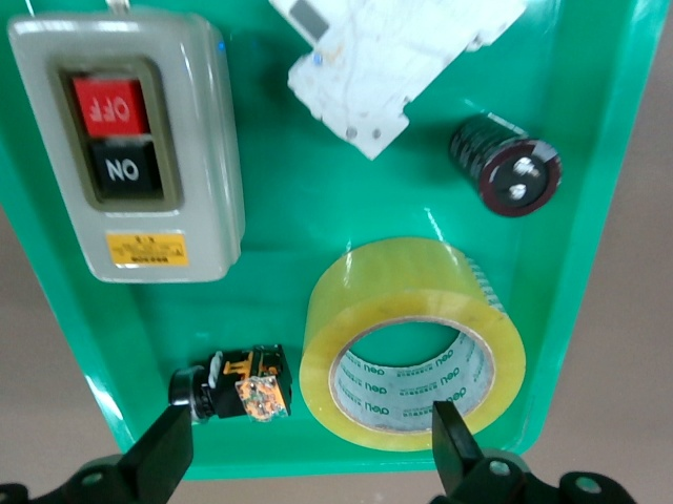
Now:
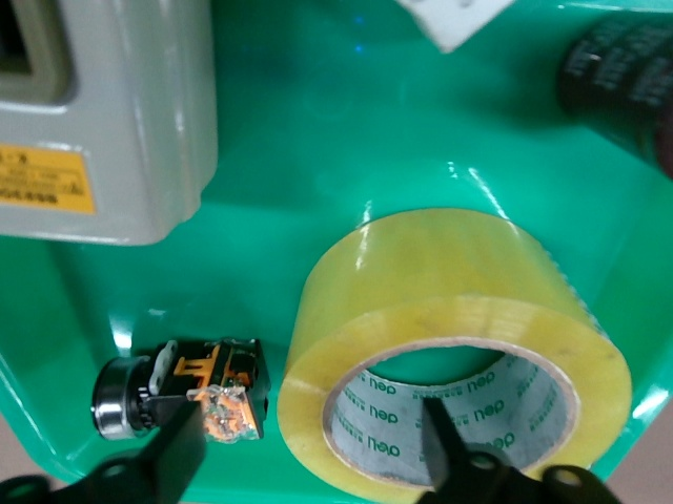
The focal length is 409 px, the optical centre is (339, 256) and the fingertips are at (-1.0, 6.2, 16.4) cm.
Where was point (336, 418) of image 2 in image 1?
[340, 387]
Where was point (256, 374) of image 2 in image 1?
[281, 368]
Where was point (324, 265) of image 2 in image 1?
[321, 283]
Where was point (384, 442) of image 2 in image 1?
[377, 406]
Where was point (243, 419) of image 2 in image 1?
[275, 401]
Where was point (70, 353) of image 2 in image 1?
[146, 369]
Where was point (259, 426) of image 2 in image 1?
[287, 406]
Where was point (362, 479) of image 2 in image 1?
[363, 430]
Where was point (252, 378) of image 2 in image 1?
[279, 370]
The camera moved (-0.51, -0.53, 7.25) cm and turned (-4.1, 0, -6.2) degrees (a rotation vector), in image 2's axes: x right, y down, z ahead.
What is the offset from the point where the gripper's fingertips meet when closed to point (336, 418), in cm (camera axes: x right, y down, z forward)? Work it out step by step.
In image 1: (340, 387)
Lens distortion: small
Corrected for the turn = (340, 387) rotated by (4.1, 0, 6.2) degrees = (328, 355)
Shift in y = 355 − 418 = -63 px
Pixels from centre = 355 − 256 = 99 px
Depth = (focal length × move down − pixels from centre × move ahead) ÷ shift = (409 × (-0.53) − 99 × 7.25) ÷ (-63) = (-216.77 − 717.75) ÷ (-63) = -934.52 ÷ (-63) = 14.8 cm
Right of the camera = (x − centre x) × depth ÷ focal length = (336 − 339) × 14.8 ÷ 409 = -0.1 cm
Down from the camera = (y − centre y) × depth ÷ focal length = (418 − 256) × 14.8 ÷ 409 = 5.9 cm
Offset = (right, down, depth) − fingertips = (-0.1, 5.9, 14.8) − (-1.0, 6.2, 16.4) = (0.9, -0.3, -1.6) cm
Between the fingers? yes
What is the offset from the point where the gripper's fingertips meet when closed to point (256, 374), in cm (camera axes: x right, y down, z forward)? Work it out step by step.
In image 1: (281, 368)
Lens distortion: small
Corrected for the turn = (281, 368) rotated by (4.1, 0, 6.2) degrees = (272, 330)
Shift in y = 330 − 374 = -44 px
Pixels from centre = 330 − 256 = 74 px
Depth = (focal length × move down − pixels from centre × move ahead) ÷ shift = (409 × (-0.53) − 74 × 7.25) ÷ (-44) = (-216.77 − 536.5) ÷ (-44) = -753.27 ÷ (-44) = 17.1 cm
Right of the camera = (x − centre x) × depth ÷ focal length = (256 − 339) × 17.1 ÷ 409 = -3.5 cm
Down from the camera = (y − centre y) × depth ÷ focal length = (374 − 256) × 17.1 ÷ 409 = 4.9 cm
Offset = (right, down, depth) − fingertips = (-3.5, 4.9, 17.1) − (-1.0, 6.2, 16.4) = (-2.5, -1.3, 0.7) cm
Between the fingers? maybe
